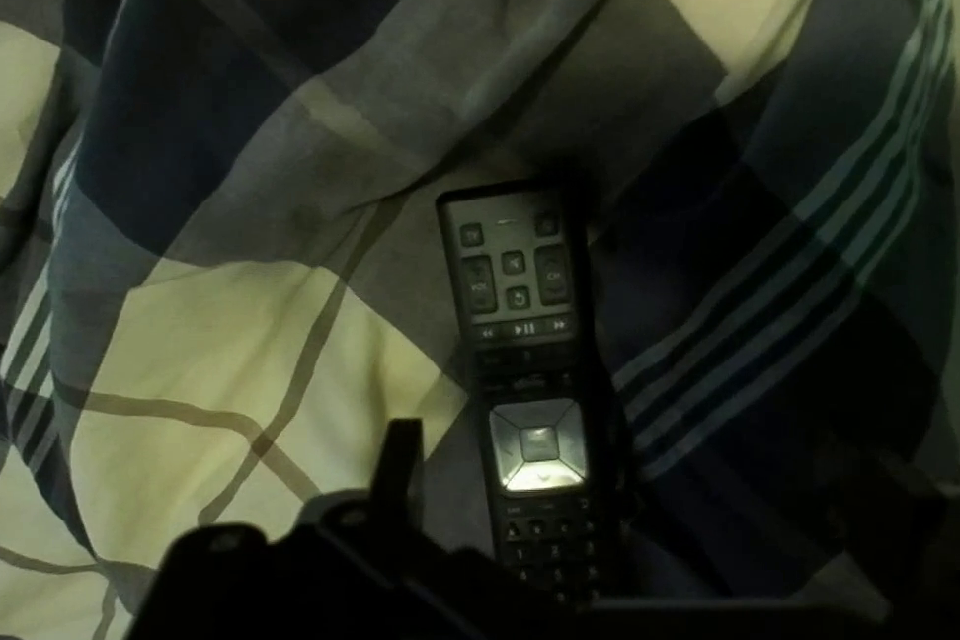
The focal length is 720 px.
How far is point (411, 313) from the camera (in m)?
0.27
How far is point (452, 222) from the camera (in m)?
0.25
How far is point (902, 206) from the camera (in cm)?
22.2
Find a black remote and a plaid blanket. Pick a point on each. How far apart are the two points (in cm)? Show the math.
Black remote: pixel (514, 233), depth ~ 25.0 cm
Plaid blanket: pixel (158, 156), depth ~ 22.9 cm
Gap in the image plane ~ 11.5 cm
Depth gap = 25.0 - 22.9 = 2.1 cm
Straight-line distance = sqrt(gap in the image plane**2 + depth gap**2) = sqrt(11.5**2 + 2.1**2) = 11.7 cm
